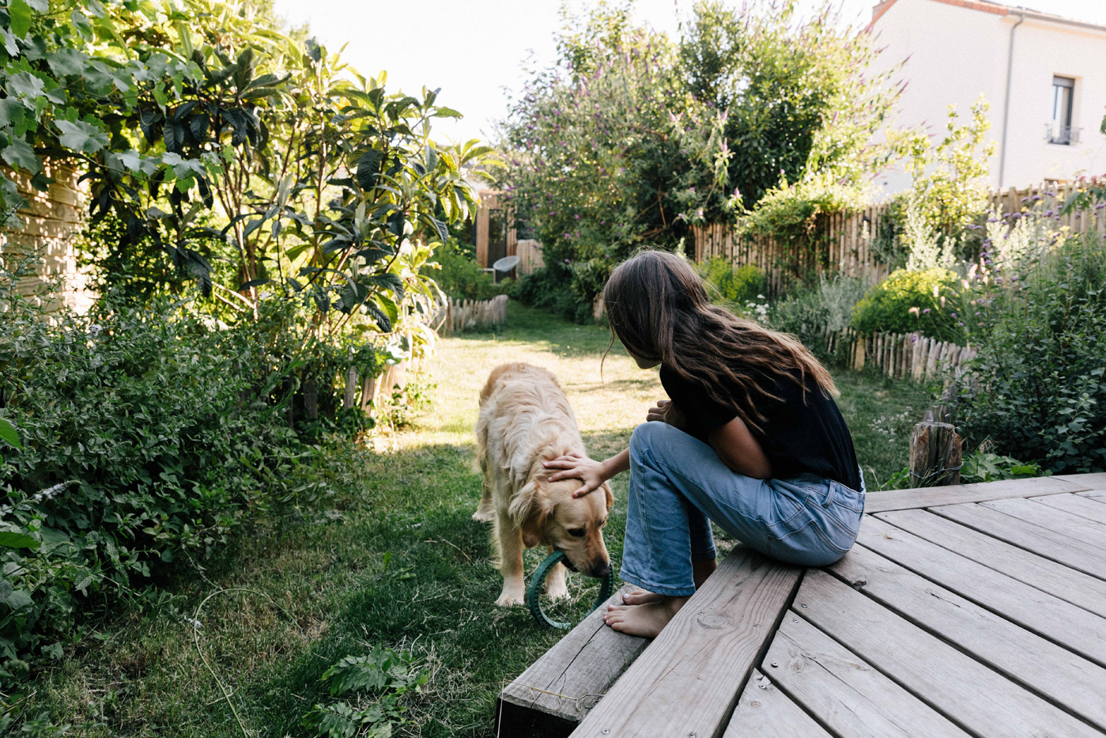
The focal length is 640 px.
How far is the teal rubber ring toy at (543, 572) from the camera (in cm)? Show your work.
Edges: (526, 590), (612, 590)
Physical span ≈ 31.3 cm
Apparent span = 612 - 526 = 86 px
Depth = focal length * physical span / apparent span = 640 * 31.3 / 86 = 232.9 cm
